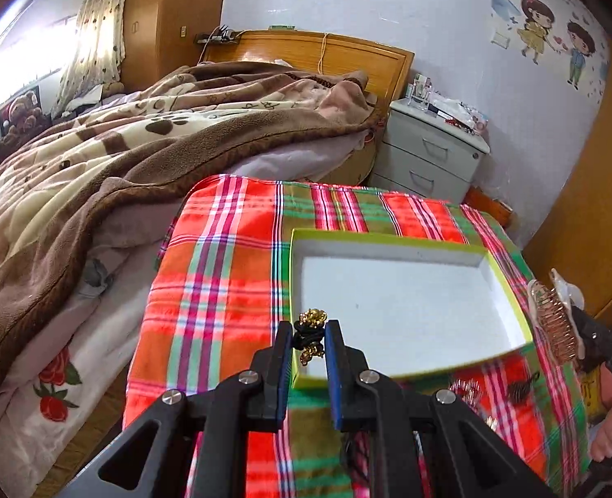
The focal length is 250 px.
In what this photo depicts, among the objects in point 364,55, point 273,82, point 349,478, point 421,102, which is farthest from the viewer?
point 364,55

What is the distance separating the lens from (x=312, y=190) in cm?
36.3

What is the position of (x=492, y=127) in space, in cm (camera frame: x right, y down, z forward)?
(93.8, -63.1, 90.7)

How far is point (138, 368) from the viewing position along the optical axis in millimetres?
155

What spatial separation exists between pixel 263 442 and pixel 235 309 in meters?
0.12

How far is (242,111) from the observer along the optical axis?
70.1 cm

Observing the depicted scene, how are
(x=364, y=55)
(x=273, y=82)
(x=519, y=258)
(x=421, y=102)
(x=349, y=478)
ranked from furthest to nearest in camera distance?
(x=364, y=55), (x=273, y=82), (x=421, y=102), (x=519, y=258), (x=349, y=478)

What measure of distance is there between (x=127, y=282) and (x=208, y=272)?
208 mm

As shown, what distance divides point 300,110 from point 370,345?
0.60 meters

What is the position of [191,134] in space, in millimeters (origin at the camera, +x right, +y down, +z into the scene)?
(-216, -219, 408)

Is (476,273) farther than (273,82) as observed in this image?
No

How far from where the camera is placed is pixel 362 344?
0.672ft

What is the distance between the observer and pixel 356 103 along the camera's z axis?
0.76m

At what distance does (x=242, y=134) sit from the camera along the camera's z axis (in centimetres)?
47.7

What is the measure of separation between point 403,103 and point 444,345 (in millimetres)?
903

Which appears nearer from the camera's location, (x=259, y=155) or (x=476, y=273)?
(x=476, y=273)

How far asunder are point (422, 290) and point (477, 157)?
759mm

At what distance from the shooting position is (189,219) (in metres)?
0.29

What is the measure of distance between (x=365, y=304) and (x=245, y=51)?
177.0cm

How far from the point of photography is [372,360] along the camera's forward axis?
0.20 metres

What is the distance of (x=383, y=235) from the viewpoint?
267 millimetres

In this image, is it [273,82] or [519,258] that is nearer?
[519,258]

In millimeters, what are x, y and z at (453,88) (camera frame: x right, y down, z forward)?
(735, -825, 918)
